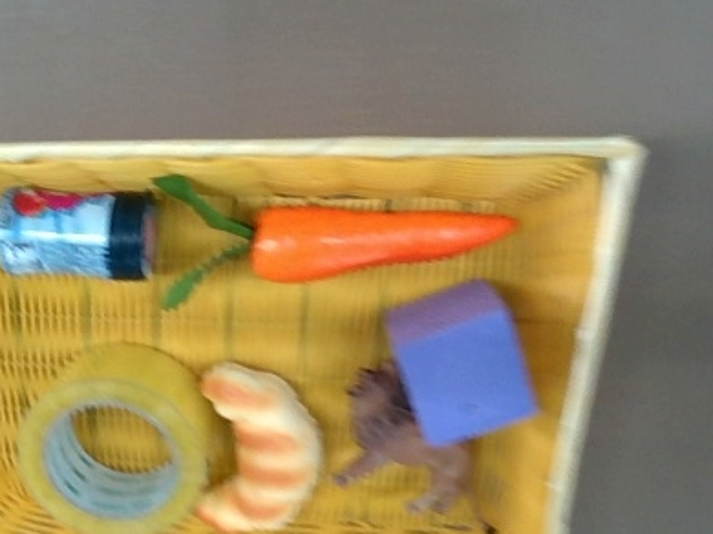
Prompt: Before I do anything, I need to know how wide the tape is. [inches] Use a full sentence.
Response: The width across the tape works out to 4.3 in.

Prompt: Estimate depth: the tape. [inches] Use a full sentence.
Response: Relative to the camera, the tape sits at a depth of 17.3 in.

